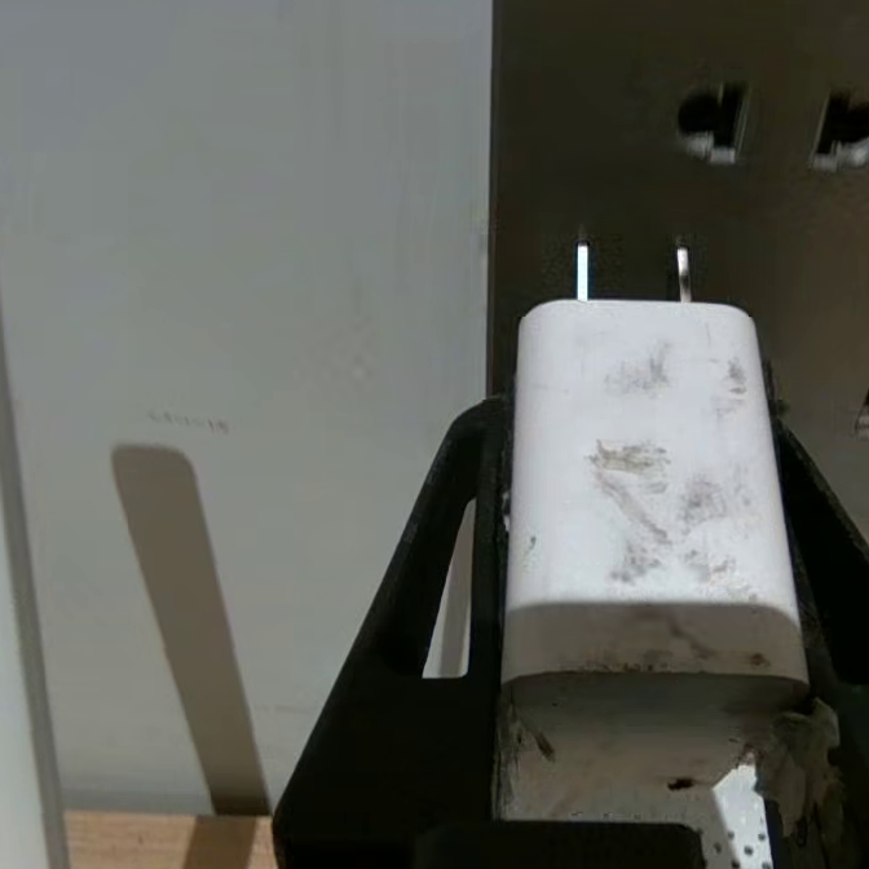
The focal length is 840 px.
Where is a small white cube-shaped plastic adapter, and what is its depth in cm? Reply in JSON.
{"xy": [653, 621], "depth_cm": 8.4}
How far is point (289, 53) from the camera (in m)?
0.11
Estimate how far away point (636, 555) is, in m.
0.09
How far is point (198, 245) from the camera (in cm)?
12.9
